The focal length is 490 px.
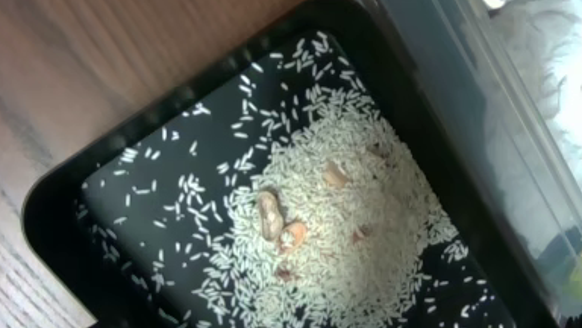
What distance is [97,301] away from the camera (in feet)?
0.815

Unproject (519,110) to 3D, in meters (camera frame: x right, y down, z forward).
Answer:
(0.096, -0.023, 0.197)

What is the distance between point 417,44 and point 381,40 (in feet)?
0.067

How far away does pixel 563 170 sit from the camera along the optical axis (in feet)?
0.656

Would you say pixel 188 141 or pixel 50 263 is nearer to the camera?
pixel 50 263

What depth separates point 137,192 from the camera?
26.7 cm

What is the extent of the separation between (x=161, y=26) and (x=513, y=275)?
0.854 ft

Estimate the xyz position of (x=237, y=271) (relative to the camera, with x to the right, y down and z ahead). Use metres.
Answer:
(-0.029, 0.060, 0.280)

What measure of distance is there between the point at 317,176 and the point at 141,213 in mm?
96

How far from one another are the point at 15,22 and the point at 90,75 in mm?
40

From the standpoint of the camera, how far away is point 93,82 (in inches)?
10.24

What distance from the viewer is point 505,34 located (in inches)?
10.99

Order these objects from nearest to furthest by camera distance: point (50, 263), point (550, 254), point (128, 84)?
point (50, 263)
point (128, 84)
point (550, 254)

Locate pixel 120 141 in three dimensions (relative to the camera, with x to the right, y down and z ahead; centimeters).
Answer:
(-8.5, -1.1, 26.1)

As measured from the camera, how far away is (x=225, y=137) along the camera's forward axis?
271 mm

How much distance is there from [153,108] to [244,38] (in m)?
0.060

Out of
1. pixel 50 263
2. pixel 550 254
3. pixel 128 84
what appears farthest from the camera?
pixel 550 254

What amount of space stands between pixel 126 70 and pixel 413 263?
19.6 cm

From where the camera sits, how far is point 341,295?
0.959 feet

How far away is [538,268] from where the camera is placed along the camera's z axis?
0.995 feet

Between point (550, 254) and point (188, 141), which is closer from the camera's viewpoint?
point (188, 141)

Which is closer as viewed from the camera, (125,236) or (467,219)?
(125,236)

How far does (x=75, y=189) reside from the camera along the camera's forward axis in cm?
26.0
